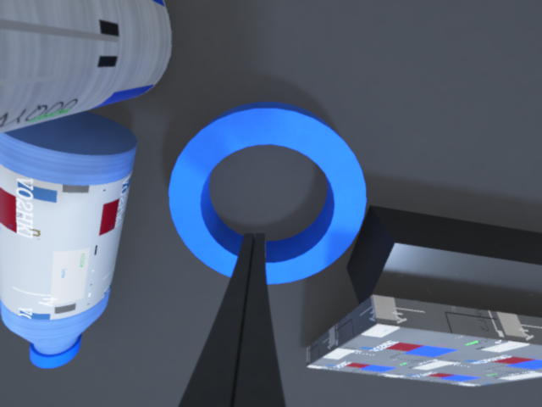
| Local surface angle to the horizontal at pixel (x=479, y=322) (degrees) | 66 |
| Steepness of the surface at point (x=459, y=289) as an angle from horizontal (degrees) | 0 |
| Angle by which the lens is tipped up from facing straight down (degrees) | 27 |
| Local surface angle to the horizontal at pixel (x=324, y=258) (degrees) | 0 |
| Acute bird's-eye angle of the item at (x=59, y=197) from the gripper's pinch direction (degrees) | 67 |
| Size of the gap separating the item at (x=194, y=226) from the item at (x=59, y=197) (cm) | 2.0 |
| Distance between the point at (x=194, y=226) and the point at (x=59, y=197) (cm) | 6.5 |
